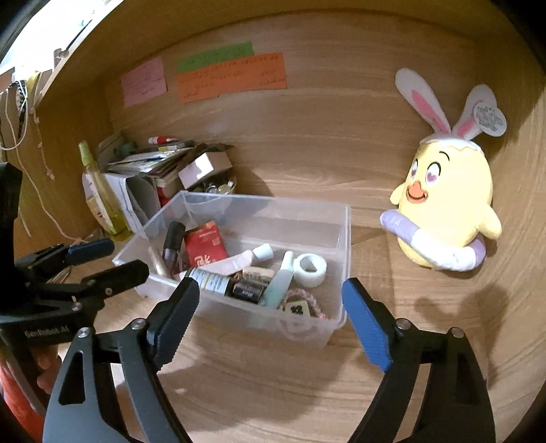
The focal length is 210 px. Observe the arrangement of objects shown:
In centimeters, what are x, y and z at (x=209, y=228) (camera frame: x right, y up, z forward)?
(-9.0, -0.3, 30.8)

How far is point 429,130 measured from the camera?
0.770 feet

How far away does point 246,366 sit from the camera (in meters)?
0.178

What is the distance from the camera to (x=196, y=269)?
219 millimetres

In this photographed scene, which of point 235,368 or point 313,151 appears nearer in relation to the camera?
point 235,368

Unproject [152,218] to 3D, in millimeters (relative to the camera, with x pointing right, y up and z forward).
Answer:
(-165, 10, 265)

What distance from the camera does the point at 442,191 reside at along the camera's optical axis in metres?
0.172

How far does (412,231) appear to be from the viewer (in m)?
0.194

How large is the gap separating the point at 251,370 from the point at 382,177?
0.342 meters

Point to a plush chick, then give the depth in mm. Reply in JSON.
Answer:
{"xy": [447, 204], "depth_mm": 167}

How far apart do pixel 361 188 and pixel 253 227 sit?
202mm

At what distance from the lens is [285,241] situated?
12.40 inches

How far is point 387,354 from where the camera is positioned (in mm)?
57

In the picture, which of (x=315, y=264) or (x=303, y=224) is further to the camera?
(x=303, y=224)

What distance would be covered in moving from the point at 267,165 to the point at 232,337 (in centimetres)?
28.9

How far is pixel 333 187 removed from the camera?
361mm

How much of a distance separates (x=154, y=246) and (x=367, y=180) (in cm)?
35.4

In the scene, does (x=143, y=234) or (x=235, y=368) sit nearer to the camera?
(x=235, y=368)
